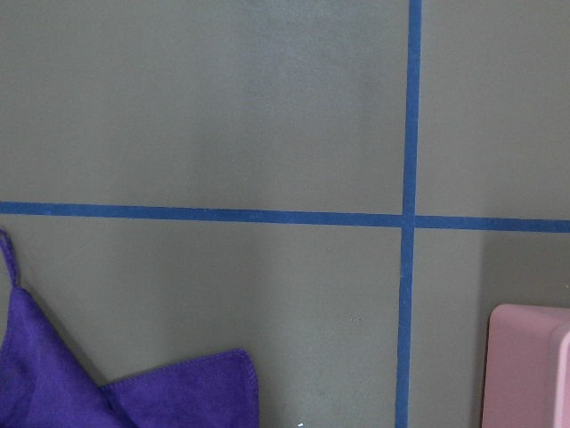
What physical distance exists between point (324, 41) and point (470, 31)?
11.5cm

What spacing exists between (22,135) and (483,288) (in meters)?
0.388

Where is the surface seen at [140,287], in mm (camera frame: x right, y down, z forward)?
(-117, 60, 330)

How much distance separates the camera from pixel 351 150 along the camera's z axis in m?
0.326

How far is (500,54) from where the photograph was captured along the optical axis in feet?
1.062

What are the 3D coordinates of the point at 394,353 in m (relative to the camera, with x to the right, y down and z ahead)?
(0.086, 0.111, 0.325)

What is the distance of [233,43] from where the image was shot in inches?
12.95

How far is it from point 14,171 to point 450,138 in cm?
35.0

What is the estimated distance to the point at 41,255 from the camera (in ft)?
1.090

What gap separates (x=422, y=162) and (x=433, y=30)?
0.105 meters

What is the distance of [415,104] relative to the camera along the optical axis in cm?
32.5

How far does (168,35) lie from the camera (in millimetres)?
330

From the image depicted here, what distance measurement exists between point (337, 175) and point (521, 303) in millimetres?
176

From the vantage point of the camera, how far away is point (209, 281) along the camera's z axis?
329 millimetres

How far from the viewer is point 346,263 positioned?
32.6cm

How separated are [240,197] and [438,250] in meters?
0.162

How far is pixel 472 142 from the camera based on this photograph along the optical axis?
1.063 feet

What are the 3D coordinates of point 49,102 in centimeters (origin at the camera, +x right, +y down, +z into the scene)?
(-19.1, -8.9, 33.2)
